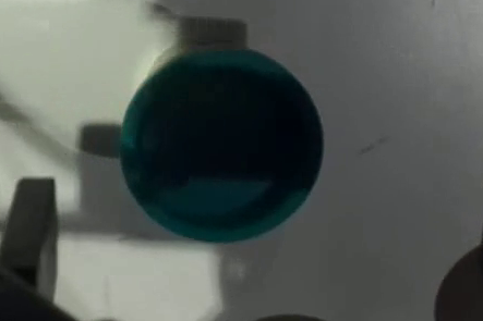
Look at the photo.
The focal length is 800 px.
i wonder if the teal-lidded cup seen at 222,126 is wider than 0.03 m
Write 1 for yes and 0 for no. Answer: 1
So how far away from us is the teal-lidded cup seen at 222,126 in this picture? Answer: 0.203 m.
